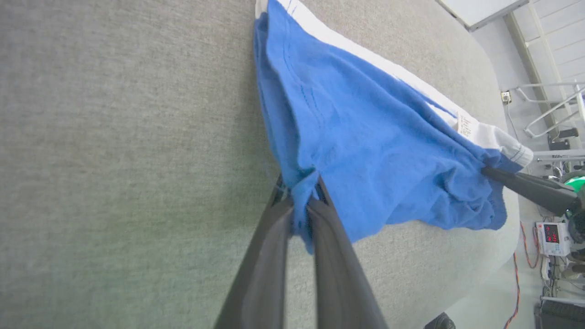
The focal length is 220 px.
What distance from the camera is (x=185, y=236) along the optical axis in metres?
0.12

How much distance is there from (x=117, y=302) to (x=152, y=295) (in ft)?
0.05

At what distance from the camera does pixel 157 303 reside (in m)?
0.11

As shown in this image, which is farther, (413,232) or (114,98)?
(413,232)

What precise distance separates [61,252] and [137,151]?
0.05m

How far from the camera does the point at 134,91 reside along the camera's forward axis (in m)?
0.11

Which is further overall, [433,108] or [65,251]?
[433,108]

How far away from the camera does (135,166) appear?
108 millimetres

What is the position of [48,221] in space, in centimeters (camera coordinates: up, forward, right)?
(-2.8, 9.0, -10.3)

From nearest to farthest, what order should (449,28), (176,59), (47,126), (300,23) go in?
1. (47,126)
2. (176,59)
3. (300,23)
4. (449,28)

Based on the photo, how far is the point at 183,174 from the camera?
11.8 centimetres

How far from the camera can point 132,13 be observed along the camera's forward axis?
112 millimetres

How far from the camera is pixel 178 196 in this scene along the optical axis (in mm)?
116

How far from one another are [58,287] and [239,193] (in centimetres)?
8.9

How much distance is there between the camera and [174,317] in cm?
11.3

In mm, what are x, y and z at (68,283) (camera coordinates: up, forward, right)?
(-56, 92, -97)

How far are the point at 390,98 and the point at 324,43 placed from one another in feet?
0.24

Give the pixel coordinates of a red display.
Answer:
[550,235]
